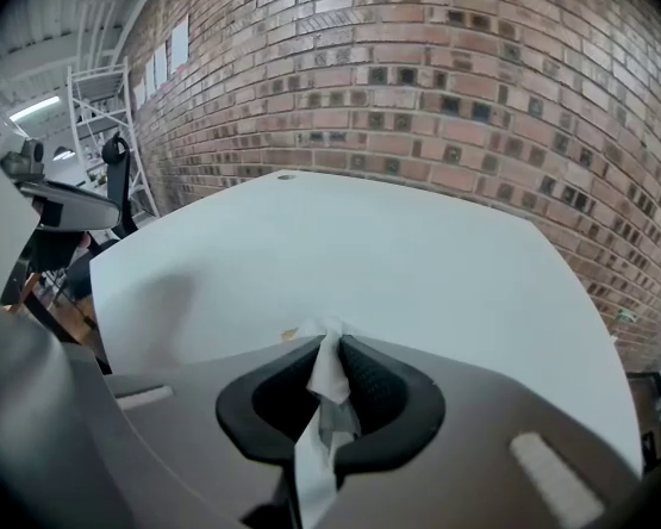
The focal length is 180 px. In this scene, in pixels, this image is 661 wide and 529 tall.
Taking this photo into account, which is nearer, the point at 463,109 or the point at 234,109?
the point at 463,109

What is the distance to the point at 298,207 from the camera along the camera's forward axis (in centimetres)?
31.0

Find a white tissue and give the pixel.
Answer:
[330, 368]

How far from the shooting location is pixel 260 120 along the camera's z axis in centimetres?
50.5

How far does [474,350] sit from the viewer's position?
0.372ft

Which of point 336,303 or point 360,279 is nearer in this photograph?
point 336,303

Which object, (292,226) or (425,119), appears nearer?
(292,226)

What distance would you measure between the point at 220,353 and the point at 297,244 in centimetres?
14.4

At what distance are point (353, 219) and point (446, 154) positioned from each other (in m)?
0.338

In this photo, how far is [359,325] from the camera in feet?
0.452

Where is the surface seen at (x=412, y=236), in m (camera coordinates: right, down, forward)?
(0.118, -0.039, 0.240)

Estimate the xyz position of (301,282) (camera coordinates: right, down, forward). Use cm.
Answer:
(-2.8, 1.8, 17.2)

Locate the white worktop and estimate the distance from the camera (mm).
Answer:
[403,244], 223 mm

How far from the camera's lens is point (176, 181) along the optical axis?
99.4 centimetres

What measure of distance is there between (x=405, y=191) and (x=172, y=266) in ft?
1.582

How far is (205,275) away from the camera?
175 millimetres

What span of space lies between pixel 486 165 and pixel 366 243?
0.418m

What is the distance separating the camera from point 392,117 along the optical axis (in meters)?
0.357

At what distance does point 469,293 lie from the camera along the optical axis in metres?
0.158
